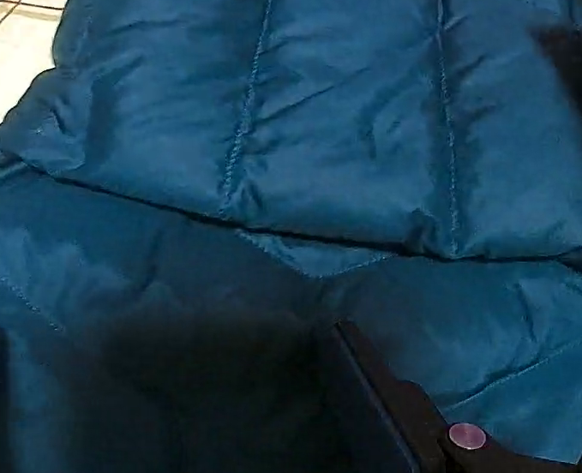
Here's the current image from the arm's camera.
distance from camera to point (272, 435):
115mm
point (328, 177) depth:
141mm
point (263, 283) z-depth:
134mm
